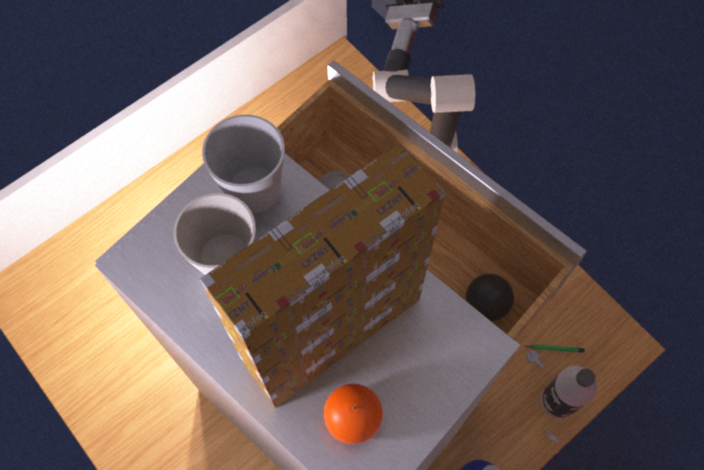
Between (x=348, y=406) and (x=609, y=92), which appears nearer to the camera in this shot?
(x=348, y=406)

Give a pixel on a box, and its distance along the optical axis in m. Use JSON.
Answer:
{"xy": [329, 274], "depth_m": 0.618}

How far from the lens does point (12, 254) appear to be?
1.622 m

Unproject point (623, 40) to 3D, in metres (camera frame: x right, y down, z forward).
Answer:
(0.952, -0.682, 2.741)

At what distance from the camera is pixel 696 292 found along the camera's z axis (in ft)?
7.770

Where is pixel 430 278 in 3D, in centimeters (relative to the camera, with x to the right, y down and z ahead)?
(9.1, 5.1, 91.1)

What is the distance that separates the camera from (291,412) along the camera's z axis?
2.788ft

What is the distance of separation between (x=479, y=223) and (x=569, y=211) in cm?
152.7

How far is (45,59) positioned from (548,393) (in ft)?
6.882

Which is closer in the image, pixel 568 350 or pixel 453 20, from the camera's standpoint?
pixel 568 350

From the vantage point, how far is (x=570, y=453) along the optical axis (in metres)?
2.180

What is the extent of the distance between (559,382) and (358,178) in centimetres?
88.6

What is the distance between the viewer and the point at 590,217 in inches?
97.21

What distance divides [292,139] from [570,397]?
69.5 centimetres

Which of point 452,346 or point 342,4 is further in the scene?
point 342,4

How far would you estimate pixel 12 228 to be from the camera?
1555mm

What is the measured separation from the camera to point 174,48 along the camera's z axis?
2.730 metres

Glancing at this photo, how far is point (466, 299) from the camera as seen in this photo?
3.410 ft
